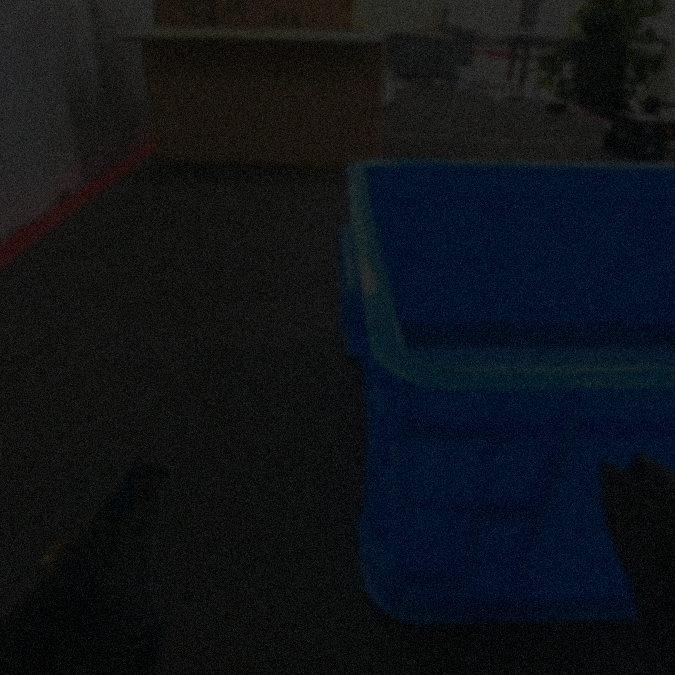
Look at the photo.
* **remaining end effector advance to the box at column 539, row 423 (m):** 0.108
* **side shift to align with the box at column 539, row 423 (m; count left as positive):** -0.072
